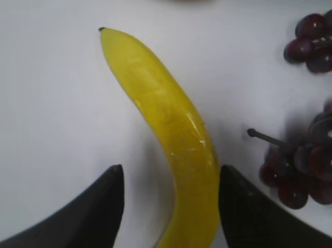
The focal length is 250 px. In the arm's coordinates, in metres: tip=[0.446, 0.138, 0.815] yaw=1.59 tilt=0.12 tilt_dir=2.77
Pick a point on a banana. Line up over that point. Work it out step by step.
Banana: at (166, 119)
Where the gripper would land: (170, 169)
Offset right in the picture ~ -0.002 m
Offset up in the picture ~ 0.027 m
Picture right, in the arm's axes = (cos(yaw), sin(yaw)) = (cos(1.59), sin(1.59)) = (-0.019, 1.000)
Picture up, in the arm's axes = (-sin(yaw), cos(yaw)) = (-1.000, -0.019)
Move = offset right * picture right + offset up * picture up = -0.002 * (-0.019, 1.000) + 0.027 * (-1.000, -0.019) = (-0.027, -0.003) m
Goal = tip + move = (0.446, 0.138) + (-0.027, -0.003) = (0.419, 0.135) m
Distance to move = sqrt((-0.027)**2 + (-0.003)**2) = 0.027 m
Already lined up (within 0.02 m)? 0.027 >= 0.02, so no
